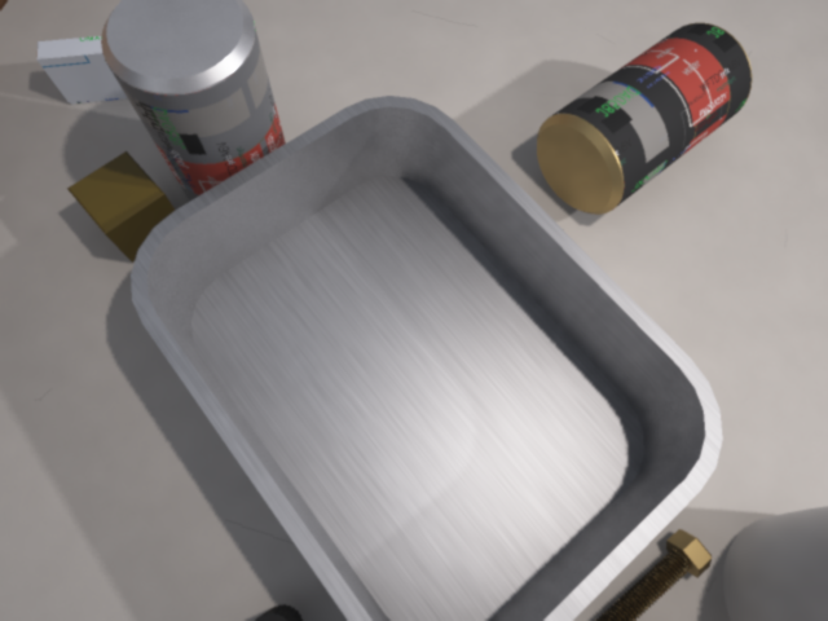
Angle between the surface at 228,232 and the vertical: 0°
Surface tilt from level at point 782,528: 86°
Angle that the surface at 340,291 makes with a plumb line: 90°
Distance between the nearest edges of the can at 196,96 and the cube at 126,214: 1.0 centimetres
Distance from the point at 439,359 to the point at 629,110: 17.2 centimetres
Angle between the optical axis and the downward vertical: 21°
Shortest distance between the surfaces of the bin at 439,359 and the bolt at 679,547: 2.1 centimetres
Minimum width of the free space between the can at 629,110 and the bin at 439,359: 5.4 centimetres
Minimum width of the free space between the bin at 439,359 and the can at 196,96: 0.7 centimetres
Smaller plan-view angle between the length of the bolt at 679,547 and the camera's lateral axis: 36°
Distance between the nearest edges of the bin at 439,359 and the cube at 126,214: 3.4 centimetres
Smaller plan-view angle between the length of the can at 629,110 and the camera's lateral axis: 39°
